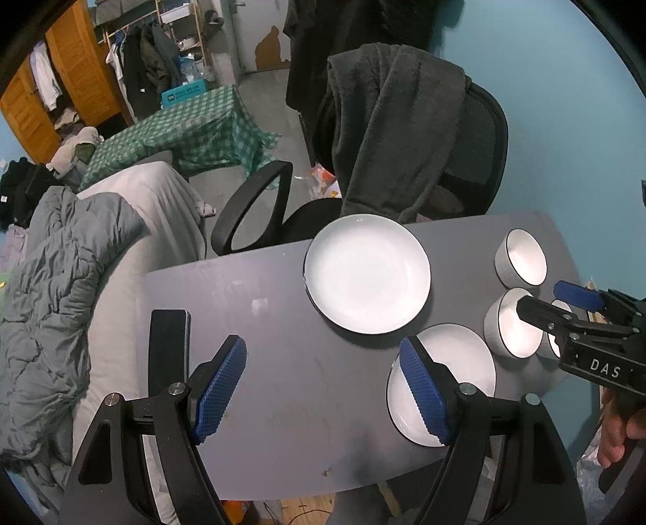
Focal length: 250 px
Input: Does the spot at pixel column 383, row 456 lie beyond 100 millimeters of the camera?
A) No B) Yes
Output: B)
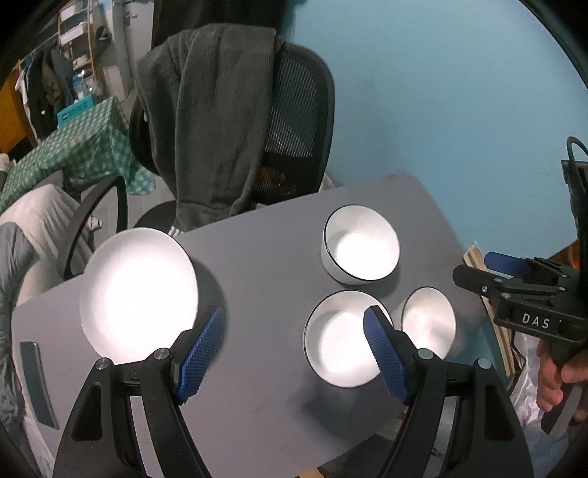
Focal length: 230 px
Input: Does the spot at pixel column 101, row 257 lie beyond 400 millimeters of the camera?
A) No B) Yes
Output: A)
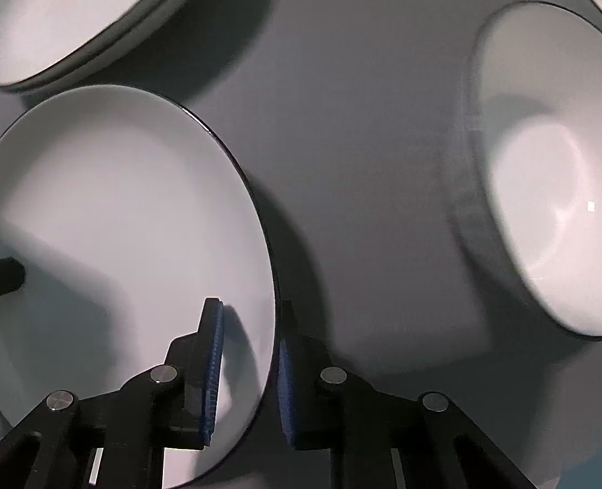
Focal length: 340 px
Input: Does the spot at pixel column 44, row 7 lie beyond 60 millimeters of the camera?
A) Yes B) No
Output: A)
